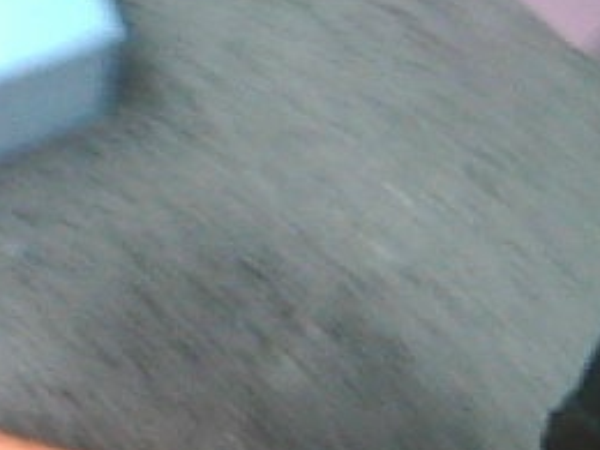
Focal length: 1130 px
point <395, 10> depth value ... 30 centimeters
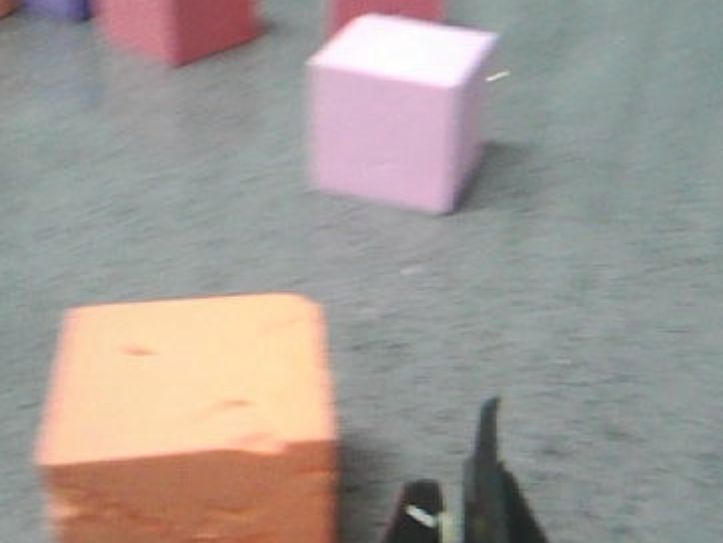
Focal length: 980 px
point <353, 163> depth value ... 42 centimeters
